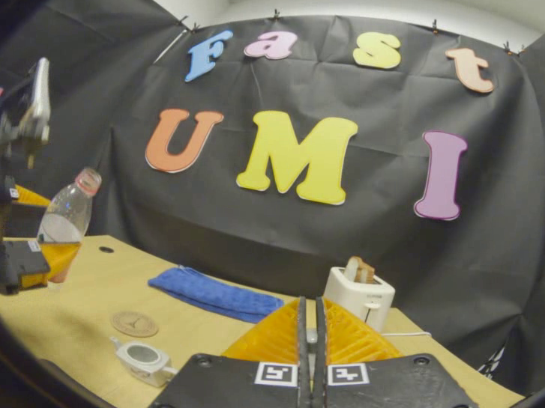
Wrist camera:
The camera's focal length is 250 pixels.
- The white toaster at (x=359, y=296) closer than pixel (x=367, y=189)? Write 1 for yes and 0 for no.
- 1
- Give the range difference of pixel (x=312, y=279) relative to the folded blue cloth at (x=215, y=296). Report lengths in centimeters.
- Pixel (x=312, y=279) is 12.9 centimetres farther back.
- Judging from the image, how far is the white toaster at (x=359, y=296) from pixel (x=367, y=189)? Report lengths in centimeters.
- Looks like 36.7 centimetres.
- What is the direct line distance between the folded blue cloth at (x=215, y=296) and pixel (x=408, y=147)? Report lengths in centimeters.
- Somewhere around 73.7 centimetres.
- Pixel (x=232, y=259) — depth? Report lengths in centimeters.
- 76.0 centimetres or so.
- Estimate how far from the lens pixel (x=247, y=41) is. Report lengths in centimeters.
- Somewhere near 92.4 centimetres.
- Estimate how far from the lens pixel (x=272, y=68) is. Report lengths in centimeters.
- Around 83.3 centimetres.
